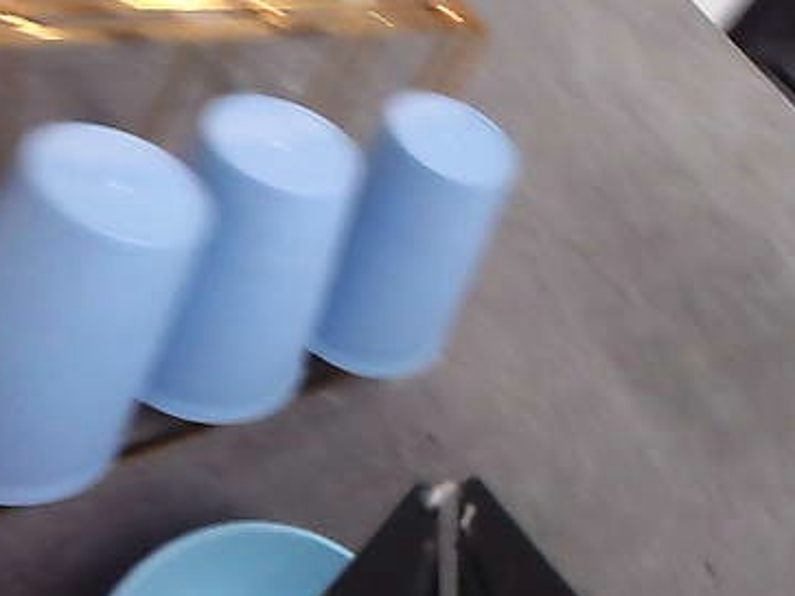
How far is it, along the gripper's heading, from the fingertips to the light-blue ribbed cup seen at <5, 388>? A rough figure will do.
About 0.17 m, forward only.
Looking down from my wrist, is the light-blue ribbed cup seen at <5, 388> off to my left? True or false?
true
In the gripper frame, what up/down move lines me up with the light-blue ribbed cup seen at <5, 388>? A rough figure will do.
Move 0.07 m down.
